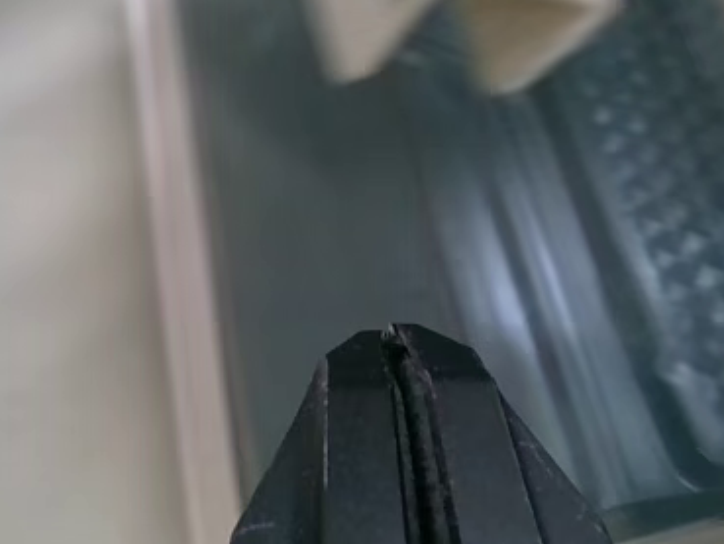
### does the camera sit more than 0.044 meters from the spot at pixel [299, 464]
A. Yes B. No
A

### Distance of the spot at pixel [256, 539] from the lens?
A. 0.039 meters B. 0.066 meters
B

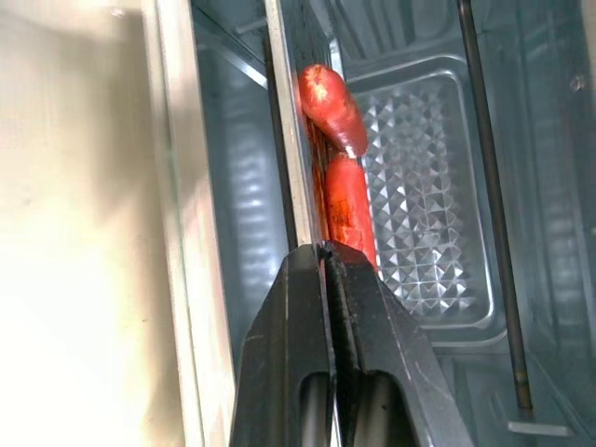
### does the camera sit more than 0.9 meters from the sausage tray at [424, 186]
A. No B. Yes
A

### Distance of the spot at pixel [292, 143] from the lens?
A. 0.525 meters B. 0.110 meters C. 0.050 meters D. 0.240 meters
B

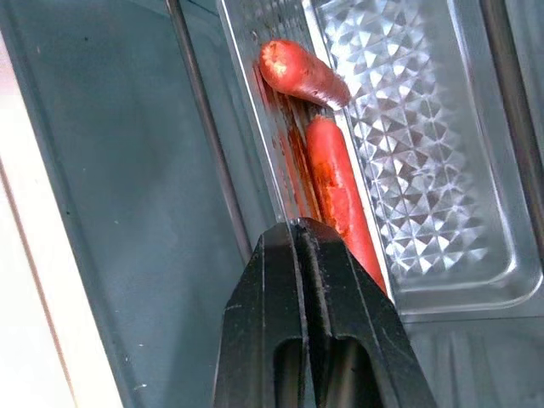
### does the camera sit more than 0.45 meters from the silver sausage tray at [408, 144]
A. No B. Yes
A

### Distance of the spot at pixel [451, 288] from the lens?
A. 0.412 meters B. 0.246 meters C. 0.691 meters D. 1.158 meters
B

